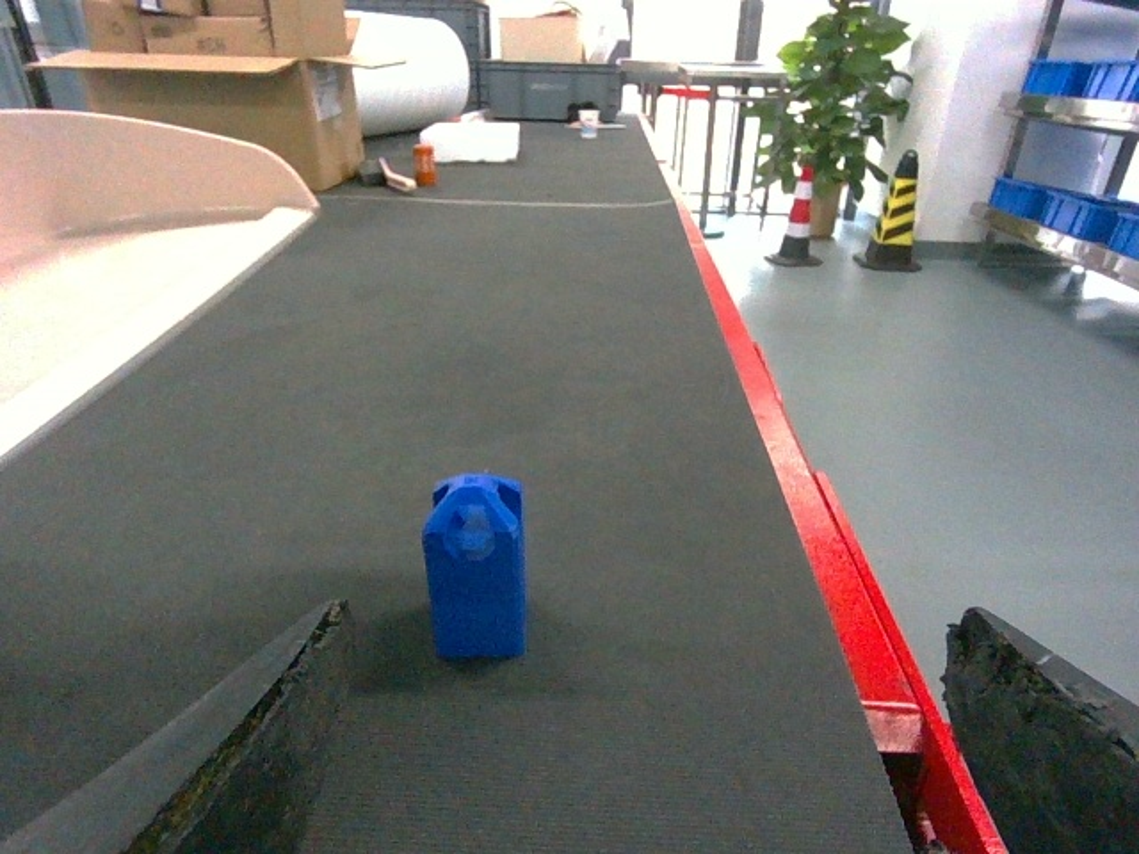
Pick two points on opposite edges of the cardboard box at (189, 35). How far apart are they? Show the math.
Real span ~ 25.6 cm
Opposite edges: (144, 35), (271, 37)
Span in the image = sqrt((271 - 144)**2 + (37 - 35)**2) = 127 px
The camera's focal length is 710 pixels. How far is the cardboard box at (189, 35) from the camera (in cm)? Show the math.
Distance from the camera = focal length * real span / span in the image = 710 * 25.6 / 127 = 143.1 cm
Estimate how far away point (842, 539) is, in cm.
46.4
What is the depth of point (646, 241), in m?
1.176
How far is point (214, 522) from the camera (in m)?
0.473
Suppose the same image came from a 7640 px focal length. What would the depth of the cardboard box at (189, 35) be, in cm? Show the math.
Distance from the camera = focal length * real span / span in the image = 7640 * 25.6 / 127 = 1540.0 cm
